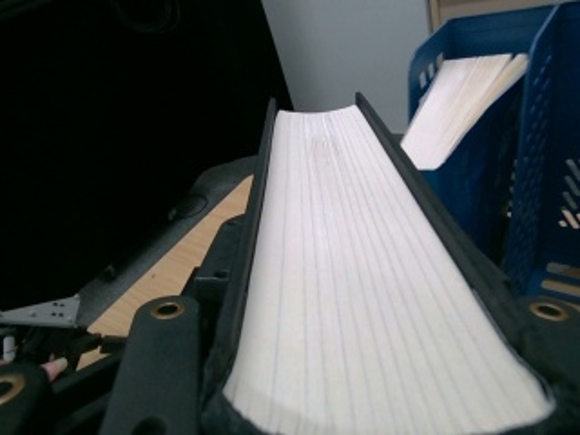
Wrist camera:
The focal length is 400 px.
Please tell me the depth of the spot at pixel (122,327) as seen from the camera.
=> 58.6 centimeters
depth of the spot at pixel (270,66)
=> 161.3 centimeters
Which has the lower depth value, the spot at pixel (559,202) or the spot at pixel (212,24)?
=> the spot at pixel (559,202)
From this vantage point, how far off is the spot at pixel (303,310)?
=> 7.0 centimeters
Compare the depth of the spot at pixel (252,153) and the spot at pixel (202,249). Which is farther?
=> the spot at pixel (252,153)
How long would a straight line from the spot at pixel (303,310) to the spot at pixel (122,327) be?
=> 59.2 centimeters
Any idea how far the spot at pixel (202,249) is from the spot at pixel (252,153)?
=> 126.2 centimeters
